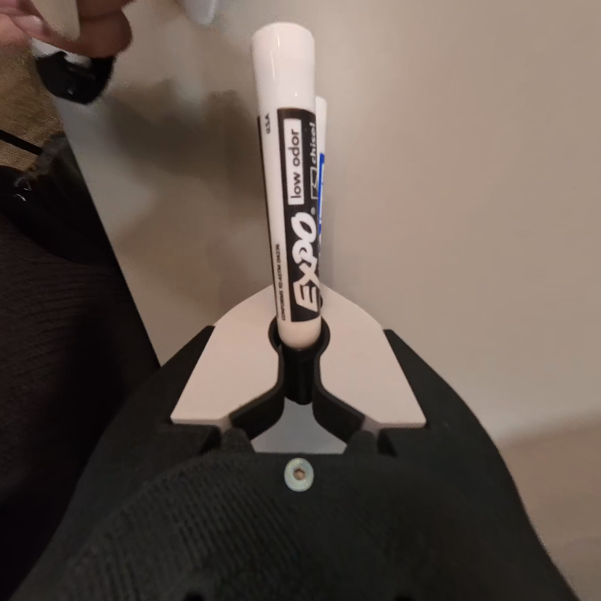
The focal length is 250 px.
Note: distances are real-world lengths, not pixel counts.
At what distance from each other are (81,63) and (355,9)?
0.156 metres

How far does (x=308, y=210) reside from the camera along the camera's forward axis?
0.255ft

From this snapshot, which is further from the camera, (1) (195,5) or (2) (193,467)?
(1) (195,5)

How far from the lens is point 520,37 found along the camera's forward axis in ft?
0.453

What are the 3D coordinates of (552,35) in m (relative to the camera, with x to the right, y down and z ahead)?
(0.136, -0.143, 0.136)

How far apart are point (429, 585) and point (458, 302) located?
0.140m

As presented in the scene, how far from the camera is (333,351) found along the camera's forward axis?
0.281 ft

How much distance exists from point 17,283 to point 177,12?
20.3cm

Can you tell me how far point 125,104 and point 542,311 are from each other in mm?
293

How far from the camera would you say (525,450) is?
0.148 meters

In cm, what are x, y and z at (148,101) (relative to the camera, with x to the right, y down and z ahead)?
(-10.2, -13.3, 16.9)

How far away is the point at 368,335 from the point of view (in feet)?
0.306

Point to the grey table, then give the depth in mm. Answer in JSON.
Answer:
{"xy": [455, 162], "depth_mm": 146}

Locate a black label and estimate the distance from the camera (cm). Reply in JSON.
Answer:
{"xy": [289, 162], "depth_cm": 7.2}

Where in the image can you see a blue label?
[321, 182]

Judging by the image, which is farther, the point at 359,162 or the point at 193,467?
the point at 359,162

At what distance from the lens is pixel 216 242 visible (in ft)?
0.551

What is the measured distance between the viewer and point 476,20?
141 millimetres

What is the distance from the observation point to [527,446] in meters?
0.148

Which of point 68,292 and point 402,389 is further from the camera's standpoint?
point 68,292
